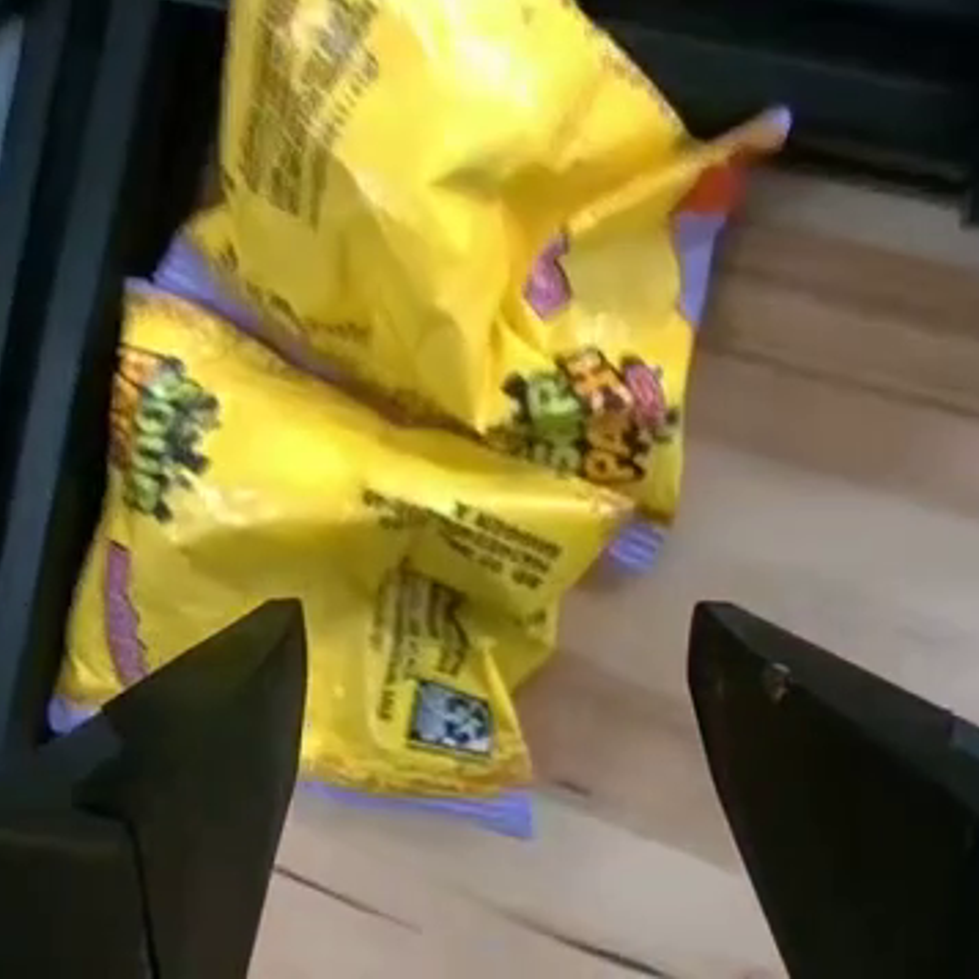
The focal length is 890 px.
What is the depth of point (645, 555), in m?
0.120
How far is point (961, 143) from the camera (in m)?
0.092
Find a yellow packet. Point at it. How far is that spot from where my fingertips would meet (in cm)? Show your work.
Where the fingertips would meet: at (510, 648), depth ≈ 11.0 cm
Yellow packet: at (467, 174), depth ≈ 9.3 cm
Forward = object depth - fingertip depth = 9.3 - 11.0 = -1.7 cm
Right of the fingertips ≈ -0.6 cm
Down from the fingertips ≈ -5.2 cm
Distance = √(forward² + right² + down²) = √((-1.7)² + (-0.6)² + (-5.2)²) = 5.5 cm
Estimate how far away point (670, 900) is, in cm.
12.6
